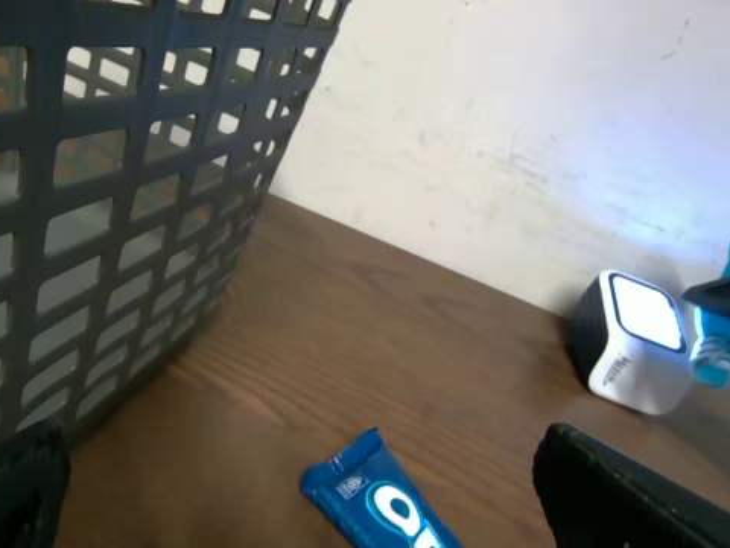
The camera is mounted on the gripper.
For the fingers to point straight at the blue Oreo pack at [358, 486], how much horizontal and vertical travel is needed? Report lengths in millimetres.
34 mm right, 153 mm down
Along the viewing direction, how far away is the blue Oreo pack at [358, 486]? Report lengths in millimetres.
Approx. 274 mm
